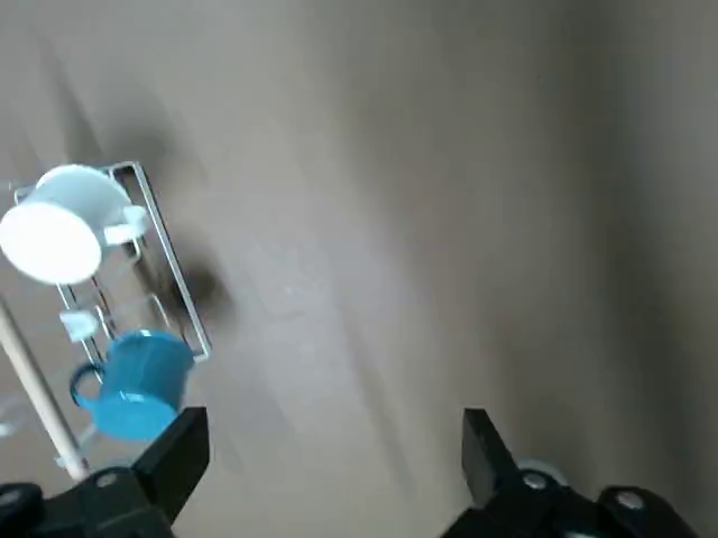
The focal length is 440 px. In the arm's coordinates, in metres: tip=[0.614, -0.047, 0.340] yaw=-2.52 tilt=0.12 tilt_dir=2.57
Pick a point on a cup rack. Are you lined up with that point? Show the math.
Cup rack: pixel (128, 173)
Spot straight below the gripper: (344, 248)
Gap right in the picture ≈ -0.225 m
Gap up in the picture ≈ 0.085 m
Picture right, in the arm's axes = (cos(yaw), sin(yaw)) = (cos(-2.52), sin(-2.52)) = (-0.813, -0.582)
Picture up, in the arm's axes = (-sin(yaw), cos(yaw)) = (0.582, -0.813)
Move = gap right · picture right + gap up · picture up = -0.225 · (-0.813, -0.582) + 0.085 · (0.582, -0.813) = (0.232, 0.062) m
Target = tip + move = (0.614, -0.047) + (0.232, 0.062) = (0.846, 0.015) m
Distance to move = √(0.232² + 0.062²) = 0.240 m
Lined up (within 0.02 m)? 0.240 ≥ 0.02, so no
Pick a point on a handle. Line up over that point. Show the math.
Handle: pixel (132, 226)
Spot straight below the gripper: (344, 248)
Gap right in the picture ≈ -0.163 m
Gap up in the picture ≈ 0.044 m
Picture right, in the arm's axes = (cos(yaw), sin(yaw)) = (cos(-2.52), sin(-2.52)) = (-0.813, -0.582)
Picture up, in the arm's axes = (-sin(yaw), cos(yaw)) = (0.582, -0.813)
Move = gap right · picture right + gap up · picture up = -0.163 · (-0.813, -0.582) + 0.044 · (0.582, -0.813) = (0.158, 0.059) m
Target = tip + move = (0.614, -0.047) + (0.158, 0.059) = (0.772, 0.012) m
Distance to move = √(0.158² + 0.059²) = 0.169 m
Lined up before moving (within 0.02 m)? 0.169 ≥ 0.02, so no
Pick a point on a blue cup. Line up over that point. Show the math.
Blue cup: pixel (143, 374)
Spot straight below the gripper: (344, 248)
Gap right in the picture ≈ -0.167 m
Gap up in the picture ≈ -0.077 m
Picture right, in the arm's axes = (cos(yaw), sin(yaw)) = (cos(-2.52), sin(-2.52)) = (-0.813, -0.582)
Picture up, in the arm's axes = (-sin(yaw), cos(yaw)) = (0.582, -0.813)
Move = gap right · picture right + gap up · picture up = -0.167 · (-0.813, -0.582) + (-0.077) · (0.582, -0.813) = (0.091, 0.160) m
Target = tip + move = (0.614, -0.047) + (0.091, 0.160) = (0.705, 0.113) m
Distance to move = √(0.091² + 0.160²) = 0.184 m
Lined up before moving (within 0.02 m)? 0.184 ≥ 0.02, so no
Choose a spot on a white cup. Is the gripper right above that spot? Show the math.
White cup: pixel (79, 213)
Spot straight below the gripper: (344, 248)
Gap right in the picture ≈ -0.190 m
Gap up in the picture ≈ 0.057 m
Picture right, in the arm's axes = (cos(yaw), sin(yaw)) = (cos(-2.52), sin(-2.52)) = (-0.813, -0.582)
Picture up, in the arm's axes = (-sin(yaw), cos(yaw)) = (0.582, -0.813)
Move = gap right · picture right + gap up · picture up = -0.190 · (-0.813, -0.582) + 0.057 · (0.582, -0.813) = (0.188, 0.064) m
Target = tip + move = (0.614, -0.047) + (0.188, 0.064) = (0.802, 0.017) m
Distance to move = √(0.188² + 0.064²) = 0.199 m
Lined up (within 0.02 m)? 0.199 ≥ 0.02, so no
